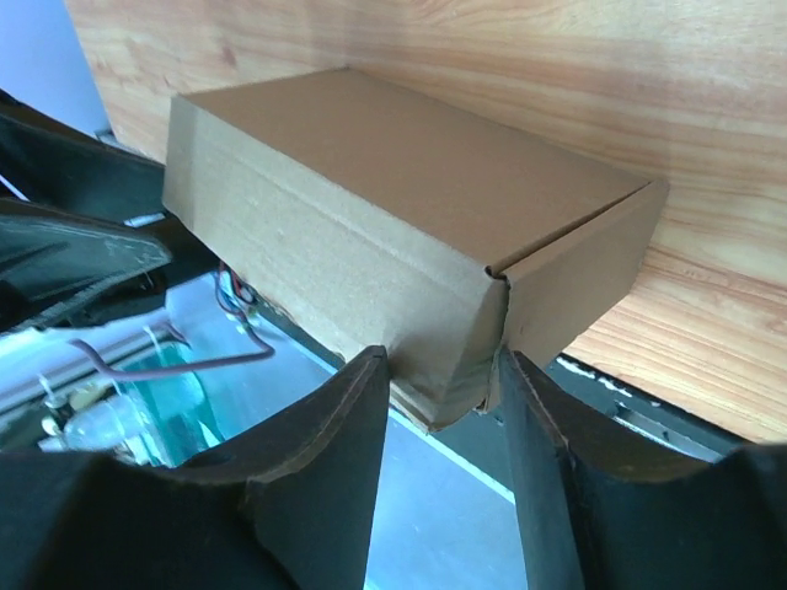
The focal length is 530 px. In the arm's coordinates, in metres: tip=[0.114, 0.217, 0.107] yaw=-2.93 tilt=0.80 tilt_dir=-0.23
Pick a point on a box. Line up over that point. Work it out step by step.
Box: at (391, 184)
Going straight down, the gripper lands at: (431, 355)
Gap right in the picture: about -0.034 m
Gap up in the picture: about 0.037 m
Picture right, in the arm's axes = (cos(yaw), sin(yaw)) = (cos(-2.93), sin(-2.93)) = (-0.978, -0.210)
Picture up, in the arm's axes = (-sin(yaw), cos(yaw)) = (0.210, -0.978)
Move = gap right * picture right + gap up * picture up = -0.034 * (-0.978, -0.210) + 0.037 * (0.210, -0.978) = (0.041, -0.029) m
Target = tip + move = (0.114, 0.217) + (0.041, -0.029) = (0.155, 0.188) m
Length of the move = sqrt(0.041^2 + (-0.029)^2) = 0.050 m
Lined up before moving (within 0.02 m)? 0.050 >= 0.02, so no
